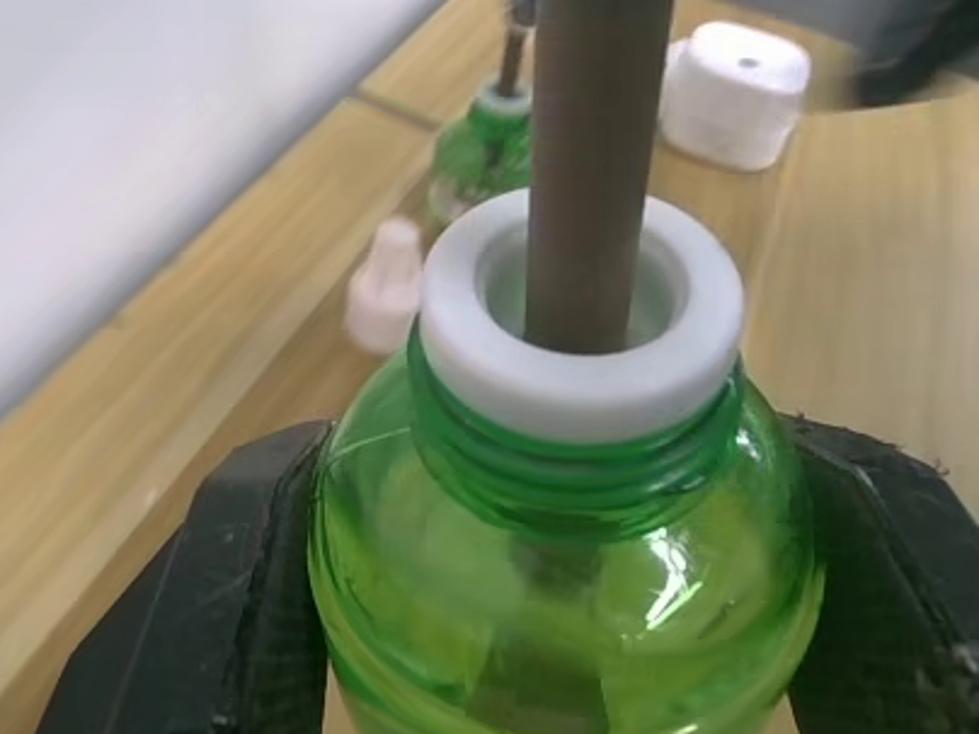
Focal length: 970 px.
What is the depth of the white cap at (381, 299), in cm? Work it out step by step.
Actual span ≈ 4.3 cm
Endpoints: (360, 346), (416, 223)
Apparent span = √((416 - 360)² + (346 - 223)²) = 135 px
Depth = focal length · actual span / apparent span = 970 · 4.3 / 135 = 30.9 cm
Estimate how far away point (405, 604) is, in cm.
7.1
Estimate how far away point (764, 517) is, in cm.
7.4
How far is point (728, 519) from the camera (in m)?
0.072
